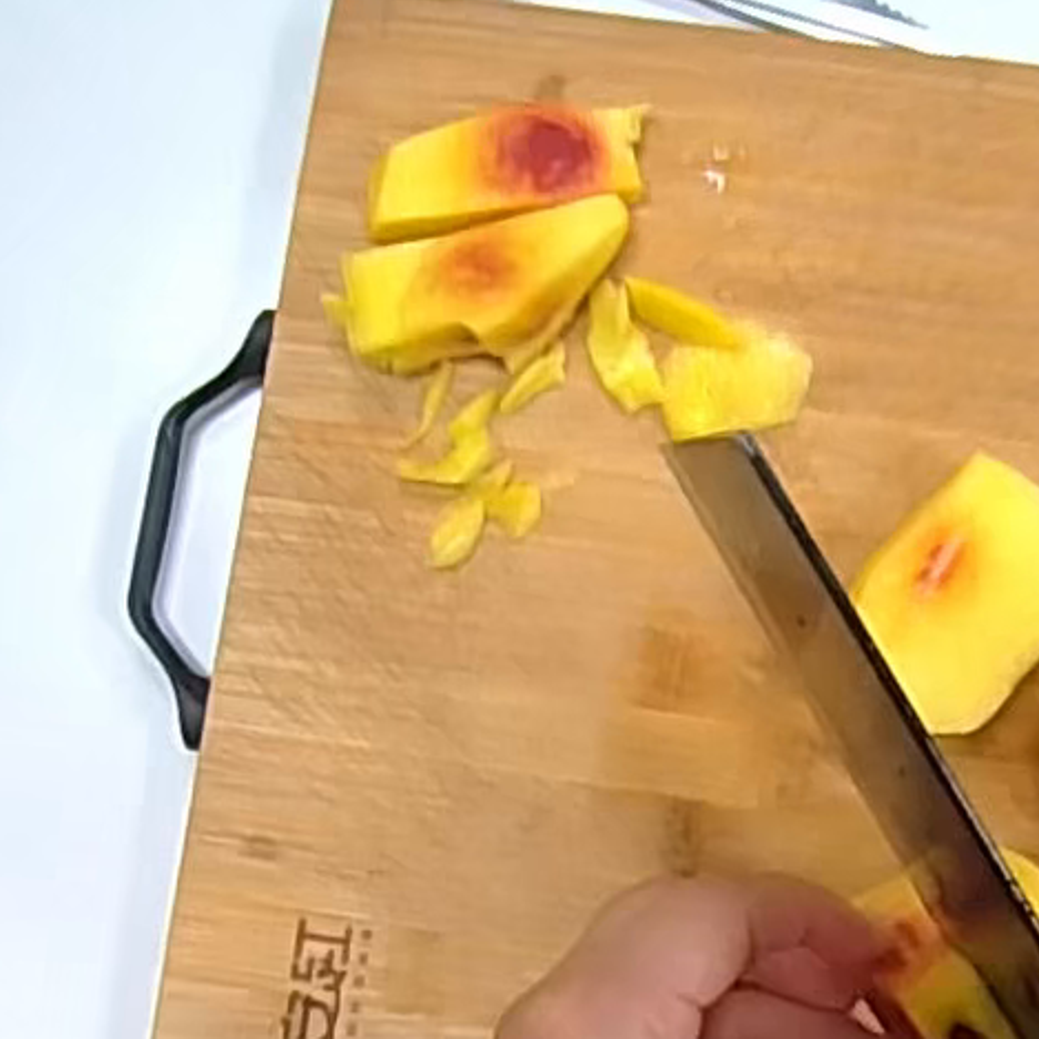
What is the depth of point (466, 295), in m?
0.327
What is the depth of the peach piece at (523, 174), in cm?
34.6
